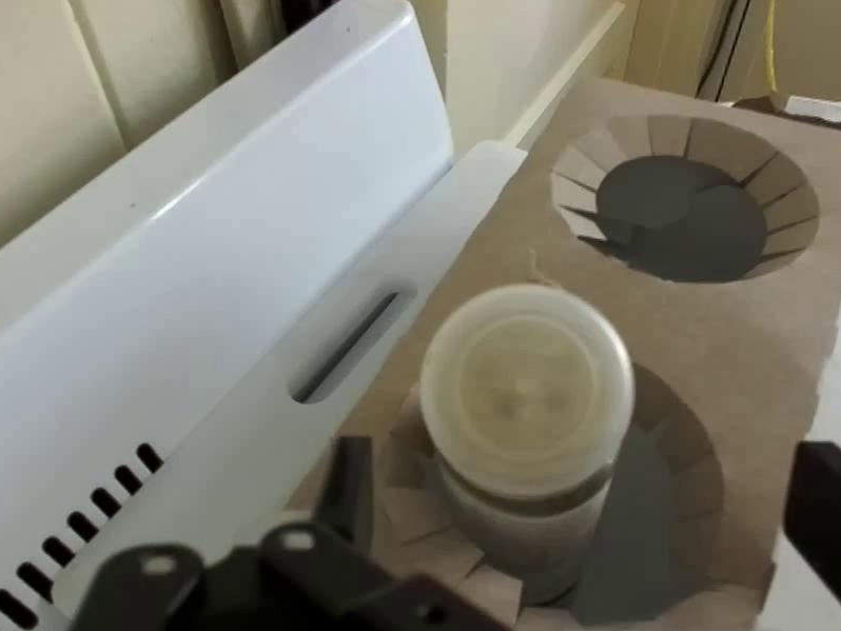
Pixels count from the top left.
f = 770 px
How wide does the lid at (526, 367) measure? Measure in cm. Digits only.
4.5
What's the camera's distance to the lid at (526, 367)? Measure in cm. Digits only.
16.5
